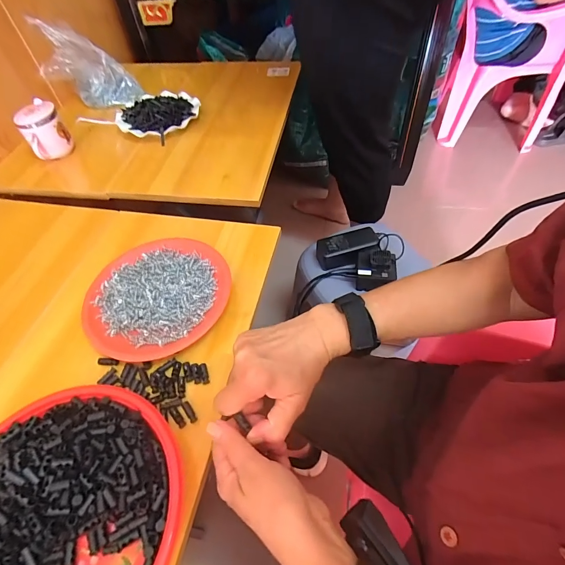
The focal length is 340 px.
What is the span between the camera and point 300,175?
4.469 ft

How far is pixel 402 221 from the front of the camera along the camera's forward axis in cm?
139.5

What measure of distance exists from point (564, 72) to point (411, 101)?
590 mm

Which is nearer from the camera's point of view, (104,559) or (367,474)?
(104,559)

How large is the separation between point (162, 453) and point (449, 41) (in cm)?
134.7

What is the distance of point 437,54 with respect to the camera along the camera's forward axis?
1.069 m

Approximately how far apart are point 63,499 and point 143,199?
488mm

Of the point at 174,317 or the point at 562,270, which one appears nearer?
the point at 562,270

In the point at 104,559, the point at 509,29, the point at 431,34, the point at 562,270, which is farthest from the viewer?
the point at 509,29

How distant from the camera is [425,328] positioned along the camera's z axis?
1.091ft

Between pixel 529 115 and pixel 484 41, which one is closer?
pixel 484 41

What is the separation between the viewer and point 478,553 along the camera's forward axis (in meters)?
0.251

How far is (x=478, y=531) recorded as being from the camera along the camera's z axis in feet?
0.835

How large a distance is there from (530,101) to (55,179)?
6.134 ft

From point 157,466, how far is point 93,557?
8.6 centimetres

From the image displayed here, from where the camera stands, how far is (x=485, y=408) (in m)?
0.281

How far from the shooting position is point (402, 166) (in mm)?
1326

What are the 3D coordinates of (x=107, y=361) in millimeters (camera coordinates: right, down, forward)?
(-218, 99, 420)

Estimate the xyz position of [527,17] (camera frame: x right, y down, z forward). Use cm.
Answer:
(81.6, -88.4, 112.1)

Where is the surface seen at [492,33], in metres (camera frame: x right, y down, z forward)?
(0.741, -0.879, 1.187)

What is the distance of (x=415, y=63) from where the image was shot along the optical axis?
1.090 meters

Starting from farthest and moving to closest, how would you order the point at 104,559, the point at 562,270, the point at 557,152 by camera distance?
1. the point at 557,152
2. the point at 104,559
3. the point at 562,270

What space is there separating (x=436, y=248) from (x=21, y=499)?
1442 mm
